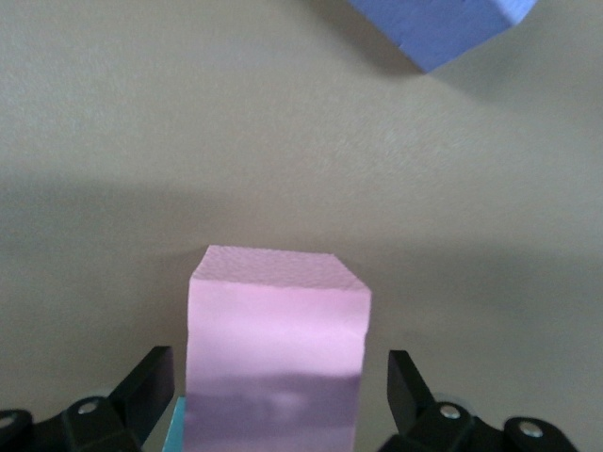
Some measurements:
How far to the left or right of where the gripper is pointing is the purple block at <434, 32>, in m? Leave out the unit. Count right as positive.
0.062
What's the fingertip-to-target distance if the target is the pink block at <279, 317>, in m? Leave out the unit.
0.066
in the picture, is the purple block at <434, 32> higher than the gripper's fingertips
yes
